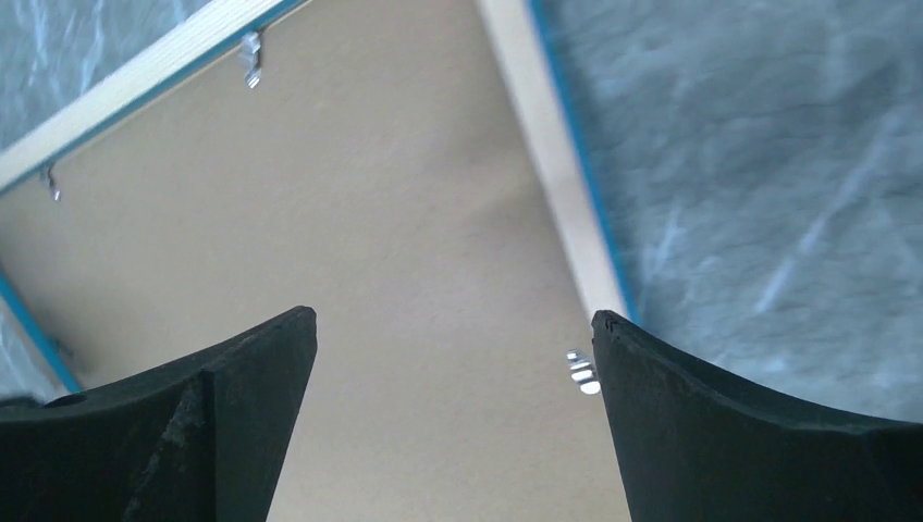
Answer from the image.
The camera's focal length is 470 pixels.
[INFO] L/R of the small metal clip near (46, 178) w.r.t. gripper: Left.
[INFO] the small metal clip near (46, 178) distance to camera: 30.3 cm.
